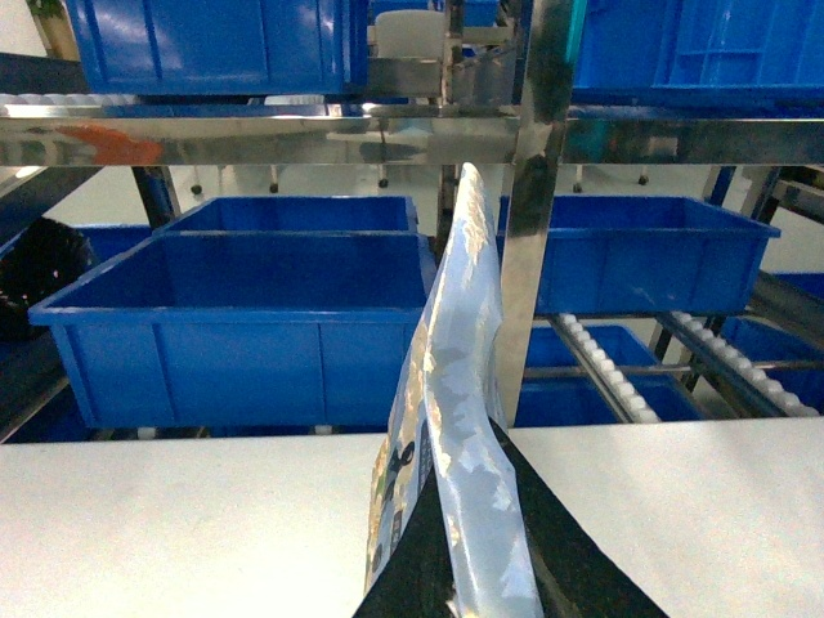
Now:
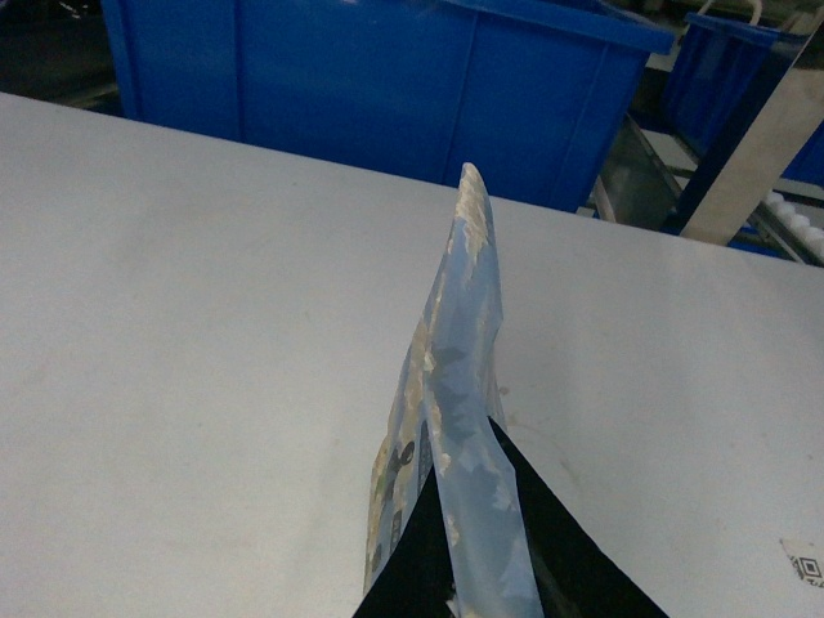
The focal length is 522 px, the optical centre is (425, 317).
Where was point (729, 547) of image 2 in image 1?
out of view
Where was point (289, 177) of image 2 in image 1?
[214, 456]
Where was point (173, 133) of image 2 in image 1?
[128, 441]
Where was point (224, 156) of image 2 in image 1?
[167, 451]
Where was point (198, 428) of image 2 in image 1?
out of view
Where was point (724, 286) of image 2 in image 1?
hidden
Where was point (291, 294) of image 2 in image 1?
[229, 552]
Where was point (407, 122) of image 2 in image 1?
[290, 385]
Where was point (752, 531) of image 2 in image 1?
out of view
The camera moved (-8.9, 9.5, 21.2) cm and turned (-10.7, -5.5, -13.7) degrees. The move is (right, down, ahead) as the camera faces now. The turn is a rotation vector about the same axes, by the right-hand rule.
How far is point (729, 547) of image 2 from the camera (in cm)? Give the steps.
Same point in image 1: out of view, so can't triangulate
Estimated depth ~ 23.8 cm
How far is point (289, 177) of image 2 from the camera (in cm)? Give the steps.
Same point in image 1: (214, 456)
Lens distortion: small
With the camera's turn undone = (214, 456) rotated by (10.7, 5.5, 13.7) degrees = (260, 309)
Disparity in y = 309 - 177 = 132 px
Pixels from centre = 309 - 317 = -8 px
Depth = (focal length * move down - pixels from centre * move ahead) / disparity = (522 * 9.5 - (-8) * 21.2) / 132 = (4959 - (-169.6)) / 132 = 5128.6 / 132 = 38.9 cm
